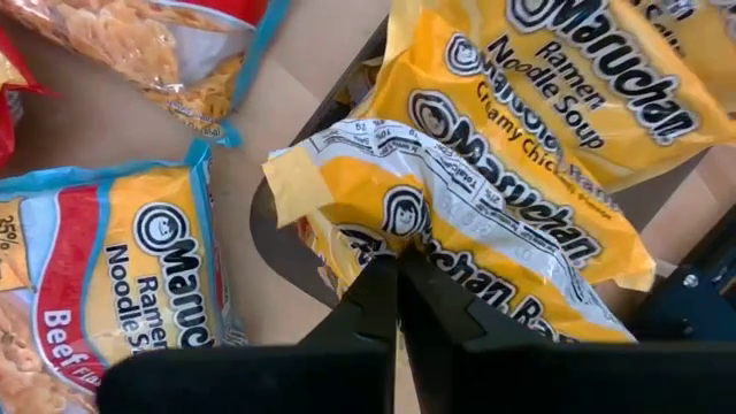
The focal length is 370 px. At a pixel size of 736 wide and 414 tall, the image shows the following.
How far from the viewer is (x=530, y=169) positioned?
0.431 ft

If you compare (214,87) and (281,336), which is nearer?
(214,87)

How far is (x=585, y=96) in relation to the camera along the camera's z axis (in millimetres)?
134

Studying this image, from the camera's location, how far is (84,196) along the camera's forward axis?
157mm

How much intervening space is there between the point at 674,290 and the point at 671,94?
0.188 metres

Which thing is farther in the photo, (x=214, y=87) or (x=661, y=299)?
(x=661, y=299)

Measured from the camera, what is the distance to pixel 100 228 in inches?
6.22

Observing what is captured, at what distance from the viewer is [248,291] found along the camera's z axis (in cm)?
21.7

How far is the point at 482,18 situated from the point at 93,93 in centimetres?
18.0

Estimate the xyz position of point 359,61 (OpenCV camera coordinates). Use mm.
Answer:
(-4, -76, 193)

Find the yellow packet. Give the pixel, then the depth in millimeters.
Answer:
(398, 236), 101 millimeters

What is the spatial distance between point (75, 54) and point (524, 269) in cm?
21.3

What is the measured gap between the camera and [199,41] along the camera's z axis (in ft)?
0.485

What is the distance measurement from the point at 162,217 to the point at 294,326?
10.4 cm

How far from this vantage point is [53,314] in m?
0.154

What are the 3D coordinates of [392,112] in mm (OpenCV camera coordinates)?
(8, -30, 118)

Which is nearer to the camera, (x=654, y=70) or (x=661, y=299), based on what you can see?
(x=654, y=70)

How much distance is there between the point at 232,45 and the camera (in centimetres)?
15.5
